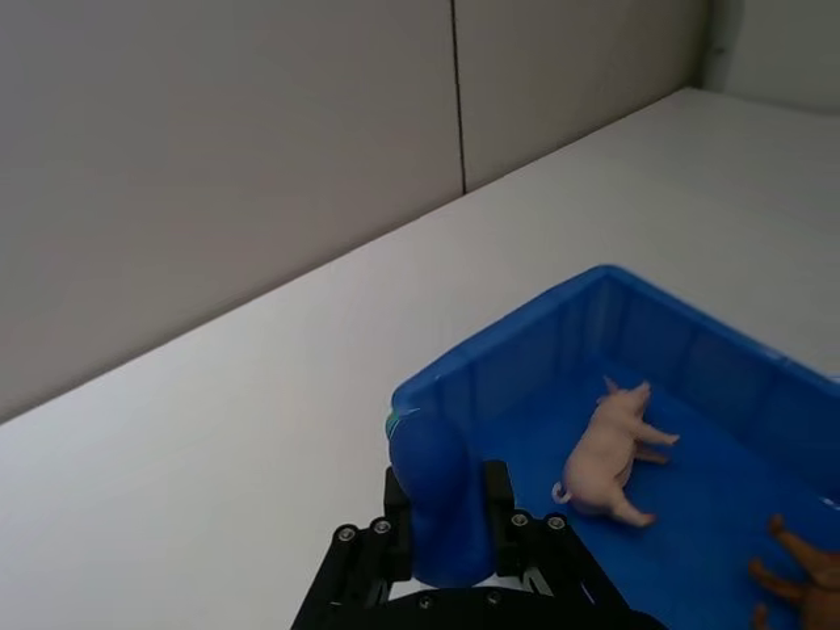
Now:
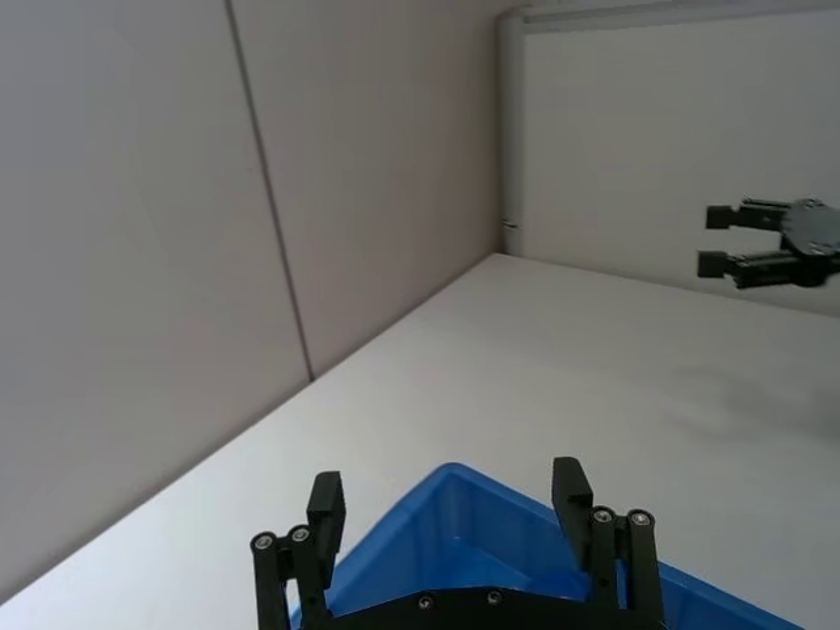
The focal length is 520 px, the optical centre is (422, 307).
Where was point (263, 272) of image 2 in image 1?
[429, 61]
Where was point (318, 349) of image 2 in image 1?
[474, 165]
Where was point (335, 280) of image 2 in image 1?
[502, 85]
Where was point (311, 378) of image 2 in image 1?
[464, 191]
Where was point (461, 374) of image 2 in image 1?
[626, 205]
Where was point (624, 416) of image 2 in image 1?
[821, 269]
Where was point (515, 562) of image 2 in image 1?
[659, 379]
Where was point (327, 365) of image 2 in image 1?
[481, 181]
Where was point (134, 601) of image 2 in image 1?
[292, 346]
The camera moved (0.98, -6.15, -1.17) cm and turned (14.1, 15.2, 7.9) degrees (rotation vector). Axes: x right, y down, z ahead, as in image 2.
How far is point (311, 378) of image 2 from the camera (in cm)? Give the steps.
Same point in image 1: (464, 191)
Lens distortion: small
With the camera's turn undone = (464, 191) rotated by (-14.1, -15.2, -7.9) degrees = (318, 325)
Shift in y = 325 − 378 = -53 px
Pixels from centre = 325 − 307 = 18 px
Depth = (focal length × move down − pixels from centre × move ahead) ÷ shift = (520 × (-6.15) − 18 × (-1.17)) ÷ (-53) = (-3198 − (-21.06)) ÷ (-53) = -3176.94 ÷ (-53) = 59.9 cm
